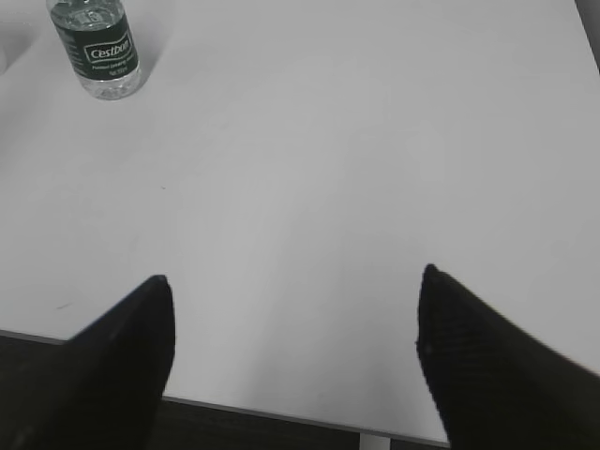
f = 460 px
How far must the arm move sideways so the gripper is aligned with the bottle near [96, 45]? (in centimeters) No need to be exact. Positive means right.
-17

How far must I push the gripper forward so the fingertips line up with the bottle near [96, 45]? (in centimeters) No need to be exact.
33

